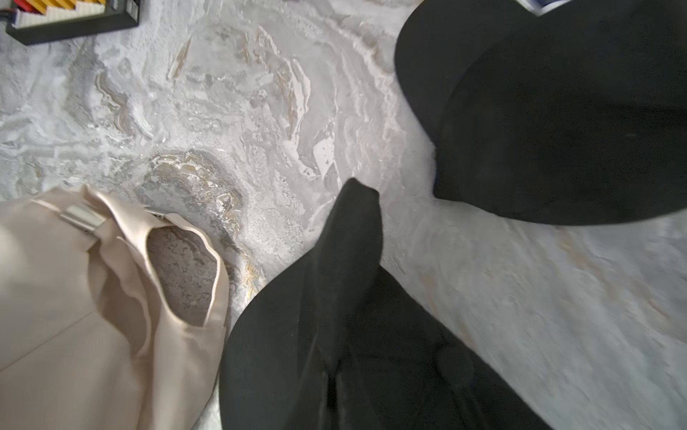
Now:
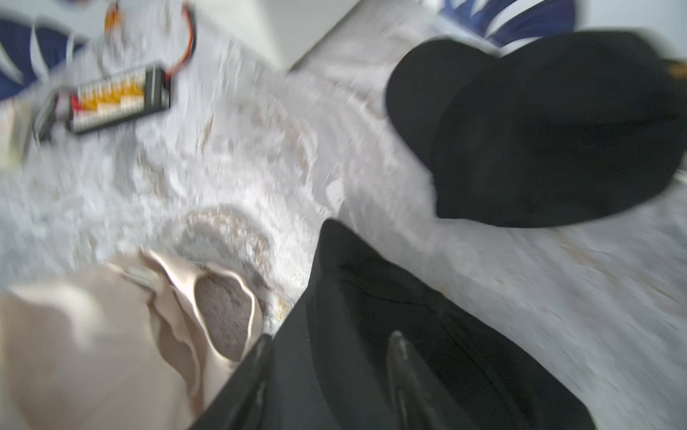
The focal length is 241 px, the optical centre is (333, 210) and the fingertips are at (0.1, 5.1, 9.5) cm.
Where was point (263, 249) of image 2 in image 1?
[235, 207]
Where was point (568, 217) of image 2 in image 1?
[584, 217]
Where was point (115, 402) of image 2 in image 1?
[35, 360]
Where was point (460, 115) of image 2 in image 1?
[483, 79]
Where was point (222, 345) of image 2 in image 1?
[180, 305]
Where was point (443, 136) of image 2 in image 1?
[458, 103]
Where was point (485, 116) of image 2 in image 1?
[514, 85]
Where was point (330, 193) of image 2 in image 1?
[317, 153]
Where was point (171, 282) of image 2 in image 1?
[121, 230]
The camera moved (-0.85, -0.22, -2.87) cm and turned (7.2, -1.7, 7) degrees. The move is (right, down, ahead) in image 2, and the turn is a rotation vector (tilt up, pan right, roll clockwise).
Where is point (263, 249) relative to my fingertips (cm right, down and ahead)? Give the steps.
Match in image 1: (235, 207)
Lens distortion: small
Corrected for the turn = (235, 207) rotated by (-7.2, 1.7, -7) degrees = (245, 249)
Parallax in x = 245 - 263 = -18 px
Pixels from centre = 245 - 333 = -88 px
Depth = (focal length × move right - pixels from centre × move ahead) / parallax = (241 × (-0.85) - (-88) × (-2.87)) / (-18) = (-204.85 - 252.56) / (-18) = -457.41 / (-18) = 25.4 cm
Right of the camera ≈ -7.3 cm
Down from the camera ≈ 3.8 cm
From the fingertips = (right, down, depth) - fingertips = (-7.3, 3.8, 25.4) - (0.1, 5.1, 9.5) = (-7.4, -1.3, 15.9) cm
Would closing now pinch that exact spot? no
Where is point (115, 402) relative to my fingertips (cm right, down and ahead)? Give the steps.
Match in image 1: (35, 360)
Lens distortion: small
Corrected for the turn = (35, 360) rotated by (-7.2, 1.7, -7) degrees = (47, 438)
Parallax in x = 47 - 115 = -68 px
Pixels from centre = 47 - 333 = -286 px
Depth = (focal length × move right - pixels from centre × move ahead) / parallax = (241 × (-0.85) - (-286) × (-2.87)) / (-68) = (-204.85 - 820.82) / (-68) = -1025.67 / (-68) = 15.1 cm
Right of the camera ≈ -13.7 cm
Down from the camera ≈ 11.3 cm
From the fingertips = (right, down, depth) - fingertips = (-13.7, 11.3, 15.1) - (0.1, 5.1, 9.5) = (-13.8, 6.2, 5.6) cm
Would closing now pinch that exact spot? no
